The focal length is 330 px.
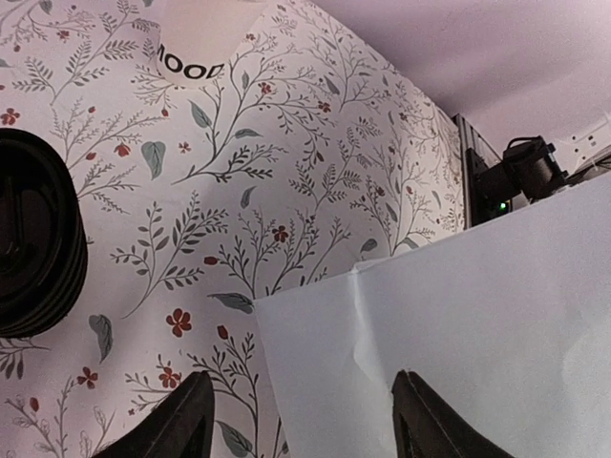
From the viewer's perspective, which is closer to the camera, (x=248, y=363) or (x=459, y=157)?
(x=248, y=363)

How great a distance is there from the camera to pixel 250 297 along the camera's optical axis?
0.221 m

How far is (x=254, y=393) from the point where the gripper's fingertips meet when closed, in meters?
0.120

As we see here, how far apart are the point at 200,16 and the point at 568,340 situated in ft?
0.931

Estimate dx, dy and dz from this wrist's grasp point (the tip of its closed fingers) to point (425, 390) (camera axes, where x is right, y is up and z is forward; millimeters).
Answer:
(33, 6, -17)

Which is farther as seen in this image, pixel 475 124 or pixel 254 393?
pixel 475 124

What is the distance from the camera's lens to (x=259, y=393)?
0.194 metres

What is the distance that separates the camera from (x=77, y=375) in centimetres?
14.0

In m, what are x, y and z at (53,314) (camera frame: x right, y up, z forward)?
(-0.118, -0.043, 0.119)

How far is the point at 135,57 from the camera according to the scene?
0.245 m

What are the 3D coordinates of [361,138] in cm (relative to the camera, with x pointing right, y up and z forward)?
(6.9, 10.0, 36.8)

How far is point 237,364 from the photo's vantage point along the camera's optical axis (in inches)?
7.69

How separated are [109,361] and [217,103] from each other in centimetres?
22.6

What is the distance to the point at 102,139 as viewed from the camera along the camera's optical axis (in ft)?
0.666

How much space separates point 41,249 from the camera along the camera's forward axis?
0.110m

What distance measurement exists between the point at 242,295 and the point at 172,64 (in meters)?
0.196

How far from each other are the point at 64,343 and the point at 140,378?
0.050 meters

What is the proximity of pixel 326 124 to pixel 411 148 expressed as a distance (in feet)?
0.500

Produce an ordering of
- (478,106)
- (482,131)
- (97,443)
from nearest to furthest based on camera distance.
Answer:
(97,443) → (478,106) → (482,131)

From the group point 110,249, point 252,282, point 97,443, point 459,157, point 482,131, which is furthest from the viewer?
point 482,131

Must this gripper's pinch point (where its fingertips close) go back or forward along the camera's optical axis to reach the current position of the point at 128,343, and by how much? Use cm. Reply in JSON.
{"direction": "forward", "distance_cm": 7.1}

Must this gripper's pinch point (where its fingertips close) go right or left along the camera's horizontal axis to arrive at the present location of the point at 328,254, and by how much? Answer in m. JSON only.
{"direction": "right", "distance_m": 0.022}

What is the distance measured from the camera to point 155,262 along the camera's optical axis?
0.637 feet

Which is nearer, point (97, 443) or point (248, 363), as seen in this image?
point (97, 443)

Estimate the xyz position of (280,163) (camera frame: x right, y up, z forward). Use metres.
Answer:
(-0.020, 0.054, 0.285)

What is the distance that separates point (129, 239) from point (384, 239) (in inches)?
9.14

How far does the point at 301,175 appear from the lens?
0.958ft
